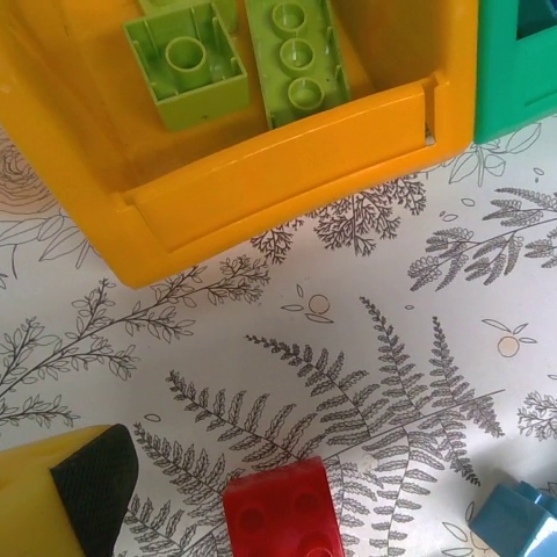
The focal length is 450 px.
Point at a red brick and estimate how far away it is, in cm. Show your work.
Pixel: (283, 511)
Endpoints: (227, 529), (333, 506)
Size in pixels = √((333 − 227)² + (529 − 506)²) = 108 px
Real size ≈ 3.2 cm
Depth = focal length × real size ÷ size in pixels = 450 × 3.2 ÷ 108 = 13.3 cm
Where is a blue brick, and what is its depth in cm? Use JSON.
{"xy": [532, 523], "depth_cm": 13.3}
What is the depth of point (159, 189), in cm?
12.0
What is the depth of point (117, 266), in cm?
12.5
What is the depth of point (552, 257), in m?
0.180
